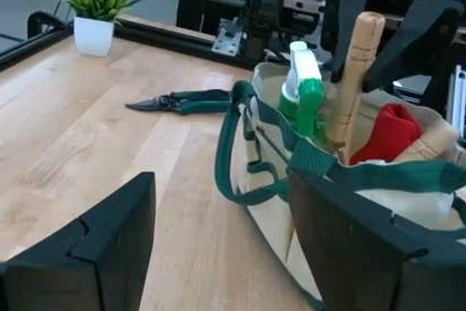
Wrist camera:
How far must you still advance to be level with the red glove at [390, 133]? (Unit: cm) Answer: Approx. 17.4 centimetres.
If the hand keeps moving straight where it points, how far until the fingertips are level with the green-white bottle at [304, 92]? (Unit: cm) Answer: I'd say 12.5 centimetres.
How much left-right adjustment before the fingers are lined up with the green-white bottle at [304, 92]? (Unit: cm) Answer: Looks like 6.4 centimetres right.
Where's the red glove at [390, 133] relative to the claw, left or right? Answer: It's right for the red glove at [390, 133].
